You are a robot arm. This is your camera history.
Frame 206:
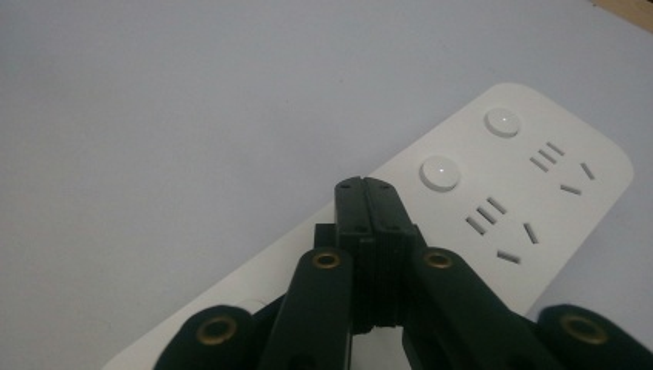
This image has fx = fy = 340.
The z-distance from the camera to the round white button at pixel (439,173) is 5.0 inches.
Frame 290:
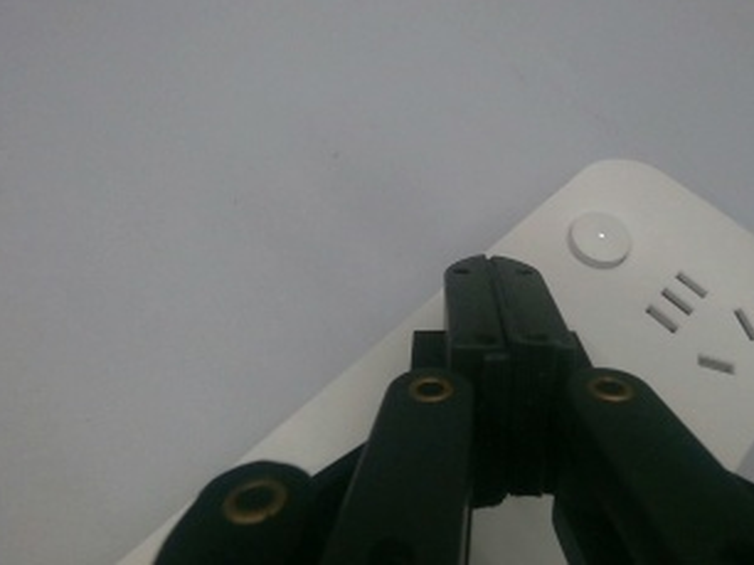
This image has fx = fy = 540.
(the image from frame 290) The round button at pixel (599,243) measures 0.6 inches across.
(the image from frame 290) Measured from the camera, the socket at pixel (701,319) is 4.7 inches away.
